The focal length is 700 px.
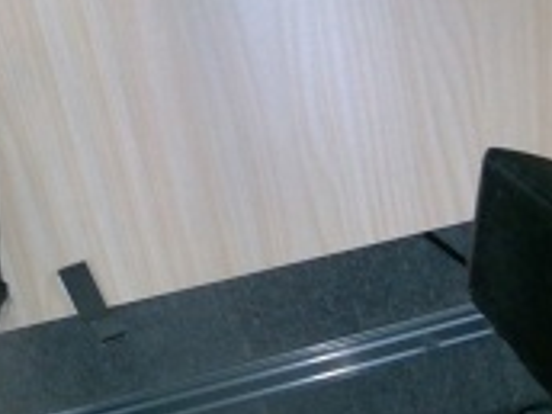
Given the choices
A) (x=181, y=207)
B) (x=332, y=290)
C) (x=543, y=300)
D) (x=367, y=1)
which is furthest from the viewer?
(x=332, y=290)

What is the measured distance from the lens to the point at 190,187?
18.08 inches

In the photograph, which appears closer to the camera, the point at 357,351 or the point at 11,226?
the point at 11,226

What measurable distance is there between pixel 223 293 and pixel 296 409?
11.87 inches

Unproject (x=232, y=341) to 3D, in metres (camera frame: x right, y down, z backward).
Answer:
(-0.085, 0.251, -1.334)

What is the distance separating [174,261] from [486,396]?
1.17 metres

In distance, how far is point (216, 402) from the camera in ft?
4.53

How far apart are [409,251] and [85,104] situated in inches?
38.71

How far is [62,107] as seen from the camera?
42.0 centimetres

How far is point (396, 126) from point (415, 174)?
38 millimetres

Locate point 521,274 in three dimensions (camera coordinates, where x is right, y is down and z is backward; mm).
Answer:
(31, 8, -97)

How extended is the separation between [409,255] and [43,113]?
999 mm

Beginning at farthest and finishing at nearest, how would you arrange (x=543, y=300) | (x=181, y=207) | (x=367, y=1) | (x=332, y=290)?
1. (x=332, y=290)
2. (x=181, y=207)
3. (x=367, y=1)
4. (x=543, y=300)

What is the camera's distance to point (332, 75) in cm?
44.9

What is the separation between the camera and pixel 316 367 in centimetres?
139.0

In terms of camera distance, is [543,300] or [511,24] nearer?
[543,300]

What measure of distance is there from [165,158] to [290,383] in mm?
1019

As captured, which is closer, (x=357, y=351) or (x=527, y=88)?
(x=527, y=88)

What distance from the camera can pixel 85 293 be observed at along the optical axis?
0.47 m

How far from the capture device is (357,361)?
1401 mm

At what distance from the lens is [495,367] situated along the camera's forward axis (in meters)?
1.47

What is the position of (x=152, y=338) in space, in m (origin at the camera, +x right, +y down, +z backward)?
(-0.232, 0.244, -1.301)

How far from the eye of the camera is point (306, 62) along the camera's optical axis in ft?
1.45
